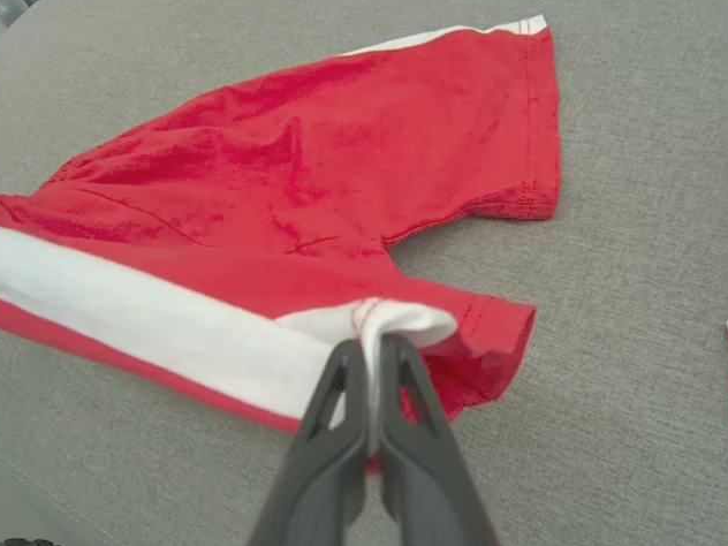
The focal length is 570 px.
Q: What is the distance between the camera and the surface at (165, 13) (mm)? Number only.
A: 544
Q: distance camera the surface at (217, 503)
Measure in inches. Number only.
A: 11.4
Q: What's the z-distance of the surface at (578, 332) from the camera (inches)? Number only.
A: 10.6
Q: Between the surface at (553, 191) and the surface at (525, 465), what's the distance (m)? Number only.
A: 0.140
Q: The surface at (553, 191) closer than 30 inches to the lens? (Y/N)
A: Y
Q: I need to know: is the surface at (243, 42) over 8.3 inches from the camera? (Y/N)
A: Y
